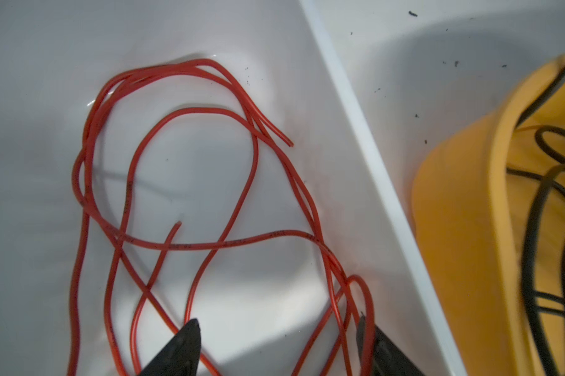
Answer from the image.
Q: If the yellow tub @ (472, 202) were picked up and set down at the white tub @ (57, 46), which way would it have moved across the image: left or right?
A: left
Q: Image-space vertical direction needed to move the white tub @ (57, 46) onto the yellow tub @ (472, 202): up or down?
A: down
